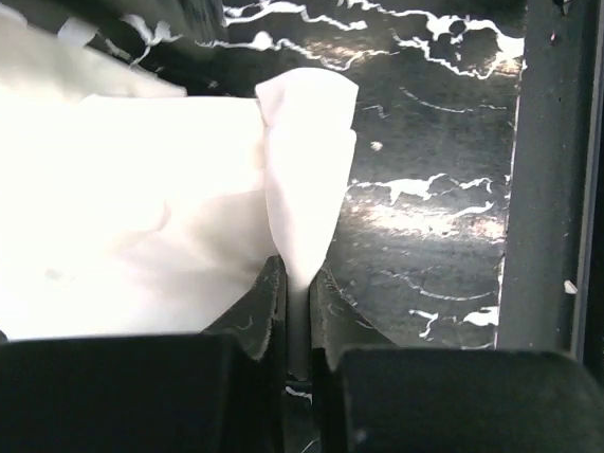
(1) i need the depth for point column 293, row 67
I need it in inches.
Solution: 6.2 inches, roughly.
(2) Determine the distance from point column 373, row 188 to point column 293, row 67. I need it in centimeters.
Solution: Somewhere around 5.6 centimeters.
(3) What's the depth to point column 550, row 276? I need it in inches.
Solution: Maybe 6.6 inches.
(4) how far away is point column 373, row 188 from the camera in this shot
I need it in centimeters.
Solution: Around 15.6 centimeters.
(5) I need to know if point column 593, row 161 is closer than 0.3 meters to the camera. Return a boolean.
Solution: True
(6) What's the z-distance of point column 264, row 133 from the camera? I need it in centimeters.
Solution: It's roughly 14.1 centimeters from the lens.
